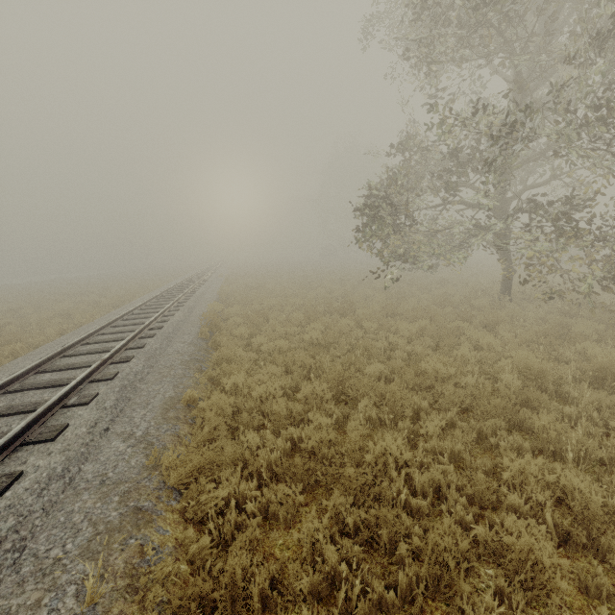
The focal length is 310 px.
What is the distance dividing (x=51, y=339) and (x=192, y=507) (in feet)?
38.0

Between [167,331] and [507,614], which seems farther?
[167,331]

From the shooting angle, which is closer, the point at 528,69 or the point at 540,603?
the point at 540,603

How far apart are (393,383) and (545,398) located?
2.70m

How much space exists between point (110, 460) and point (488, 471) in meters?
5.15

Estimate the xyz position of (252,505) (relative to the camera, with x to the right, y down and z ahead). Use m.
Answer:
(-0.68, 2.43, 3.77)

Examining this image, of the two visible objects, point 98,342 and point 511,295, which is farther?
point 511,295

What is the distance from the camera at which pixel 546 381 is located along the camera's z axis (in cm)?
618

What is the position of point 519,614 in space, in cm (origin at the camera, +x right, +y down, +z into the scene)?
(168, 244, 244)

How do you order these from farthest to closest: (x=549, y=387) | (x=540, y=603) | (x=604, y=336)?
1. (x=604, y=336)
2. (x=549, y=387)
3. (x=540, y=603)

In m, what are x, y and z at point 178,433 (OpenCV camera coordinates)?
(-2.10, 2.05, 4.99)

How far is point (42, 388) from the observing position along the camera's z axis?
6293 mm

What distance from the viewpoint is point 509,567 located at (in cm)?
283

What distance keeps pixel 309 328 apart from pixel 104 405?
244 inches

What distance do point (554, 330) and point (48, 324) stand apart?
1910 cm

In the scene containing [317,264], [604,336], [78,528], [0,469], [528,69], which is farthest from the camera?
[317,264]

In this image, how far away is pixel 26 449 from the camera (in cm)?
432

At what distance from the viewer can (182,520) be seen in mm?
3613

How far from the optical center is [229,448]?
14.4ft

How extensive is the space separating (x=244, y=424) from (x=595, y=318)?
1114cm

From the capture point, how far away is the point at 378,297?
580 inches

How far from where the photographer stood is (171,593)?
2859mm
